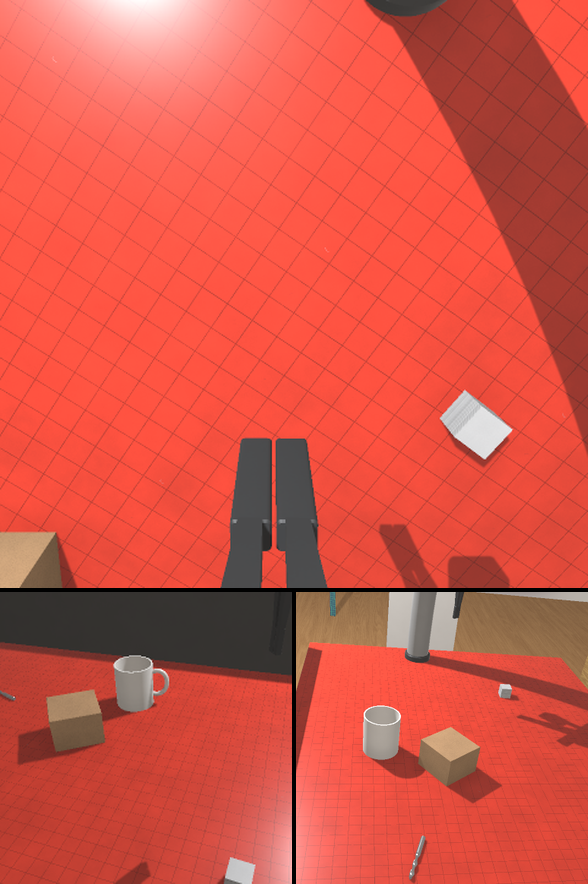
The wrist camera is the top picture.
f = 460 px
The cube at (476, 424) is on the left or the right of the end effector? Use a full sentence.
Horizontally, the cube at (476, 424) is offset from the gripper to the right.

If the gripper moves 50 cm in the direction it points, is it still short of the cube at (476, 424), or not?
No.

